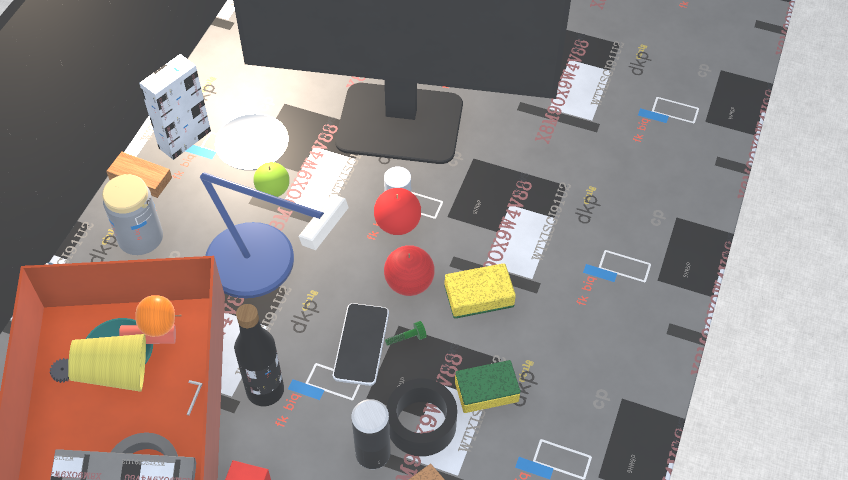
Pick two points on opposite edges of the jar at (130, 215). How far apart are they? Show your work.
Physical span ≈ 7.5 cm
Endpoints: (110, 223), (154, 206)
Span in pixels = √((154 - 110)² + (223 - 206)²) = 47 px
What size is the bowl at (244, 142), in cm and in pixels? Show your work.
Physical span ≈ 12.9 cm
Endpoints: (215, 142), (287, 142)
Span in pixels = 287 - 215 = 72 px
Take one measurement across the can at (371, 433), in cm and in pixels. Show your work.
Physical span ≈ 5.1 cm
Endpoints: (353, 435), (389, 433)
Span in pixels = √((389 - 353)² + (435 - 433)²) = 36 px
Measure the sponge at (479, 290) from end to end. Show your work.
Physical span ≈ 10.5 cm
Endpoints: (448, 296), (511, 284)
Span in pixels = √((511 - 448)² + (296 - 284)²) = 64 px
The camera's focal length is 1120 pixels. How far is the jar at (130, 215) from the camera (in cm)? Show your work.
Depth = focal length × physical span / span in pixels = 1120 × 7.5 / 47 = 178.7 cm
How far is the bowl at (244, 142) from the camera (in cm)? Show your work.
Depth = focal length × physical span / span in pixels = 1120 × 12.9 / 72 = 200.7 cm
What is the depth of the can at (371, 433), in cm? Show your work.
Depth = focal length × physical span / span in pixels = 1120 × 5.1 / 36 = 158.7 cm
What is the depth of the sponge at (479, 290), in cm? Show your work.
Depth = focal length × physical span / span in pixels = 1120 × 10.5 / 64 = 183.8 cm
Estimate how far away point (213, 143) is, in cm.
204.7
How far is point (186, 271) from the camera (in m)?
1.784
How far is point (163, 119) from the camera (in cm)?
193.6
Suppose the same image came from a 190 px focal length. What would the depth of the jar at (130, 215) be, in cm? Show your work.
Depth = focal length × physical span / span in pixels = 190 × 7.5 / 47 = 30.3 cm
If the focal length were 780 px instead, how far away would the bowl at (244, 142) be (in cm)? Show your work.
Depth = focal length × physical span / span in pixels = 780 × 12.9 / 72 = 139.8 cm
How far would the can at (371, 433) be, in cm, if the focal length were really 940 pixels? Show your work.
Depth = focal length × physical span / span in pixels = 940 × 5.1 / 36 = 133.2 cm
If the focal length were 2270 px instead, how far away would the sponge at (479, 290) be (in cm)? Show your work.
Depth = focal length × physical span / span in pixels = 2270 × 10.5 / 64 = 372.4 cm
